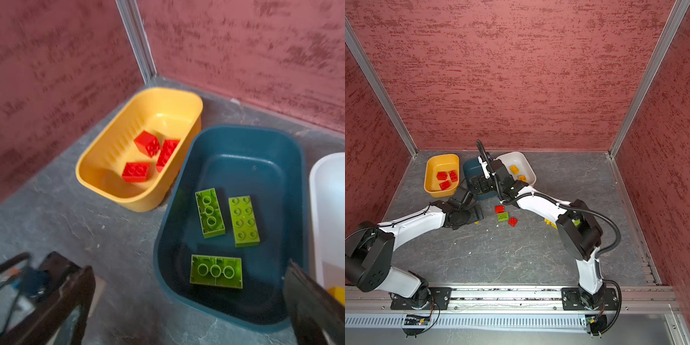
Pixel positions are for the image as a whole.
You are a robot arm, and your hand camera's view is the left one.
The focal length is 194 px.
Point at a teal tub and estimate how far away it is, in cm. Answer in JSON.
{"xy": [242, 161], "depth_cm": 34.8}
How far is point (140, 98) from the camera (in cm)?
42.6
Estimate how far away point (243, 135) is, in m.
0.32
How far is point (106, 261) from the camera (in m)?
0.30
